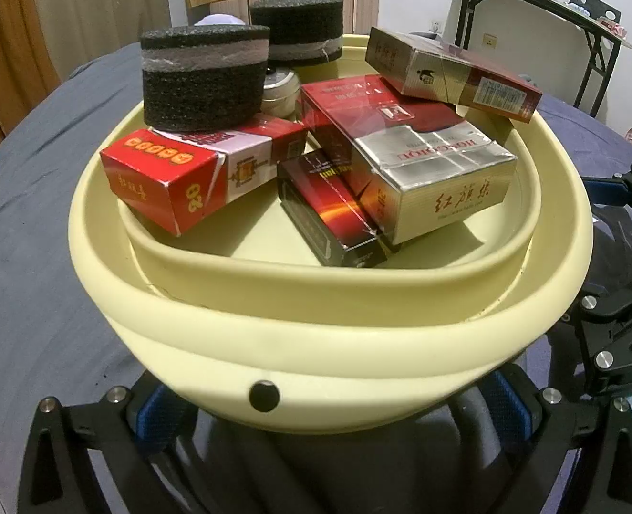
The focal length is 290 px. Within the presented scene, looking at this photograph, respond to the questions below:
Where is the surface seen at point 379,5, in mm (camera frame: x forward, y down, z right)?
(1355, -1618, 384)

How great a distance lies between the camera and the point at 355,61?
207 mm

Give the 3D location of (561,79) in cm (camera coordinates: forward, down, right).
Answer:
(110.9, -111.7, 153.2)

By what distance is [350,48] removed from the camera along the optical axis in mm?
202

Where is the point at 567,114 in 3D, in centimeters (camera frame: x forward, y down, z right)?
(21.8, -16.6, 29.2)

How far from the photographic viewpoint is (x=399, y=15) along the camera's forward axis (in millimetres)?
1352

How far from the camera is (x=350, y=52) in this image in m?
0.204

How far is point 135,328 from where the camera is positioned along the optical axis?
75mm

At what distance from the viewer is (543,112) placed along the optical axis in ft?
0.705

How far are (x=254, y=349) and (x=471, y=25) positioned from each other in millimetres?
2050

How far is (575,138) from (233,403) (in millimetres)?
345

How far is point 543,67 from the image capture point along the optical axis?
1.128 meters

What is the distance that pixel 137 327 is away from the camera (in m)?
0.075

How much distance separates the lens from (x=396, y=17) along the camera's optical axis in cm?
137.2

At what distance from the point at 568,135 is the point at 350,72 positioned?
0.745 feet
